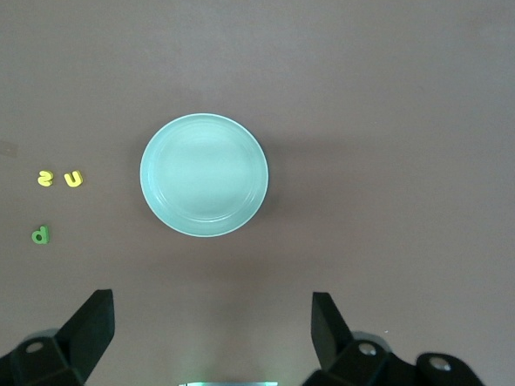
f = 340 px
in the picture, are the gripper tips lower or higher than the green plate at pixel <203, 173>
Lower.

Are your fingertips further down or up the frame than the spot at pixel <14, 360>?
Up.

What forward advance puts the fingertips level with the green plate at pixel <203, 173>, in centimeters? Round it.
Approx. 39cm.

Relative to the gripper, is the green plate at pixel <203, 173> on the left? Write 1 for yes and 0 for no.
1

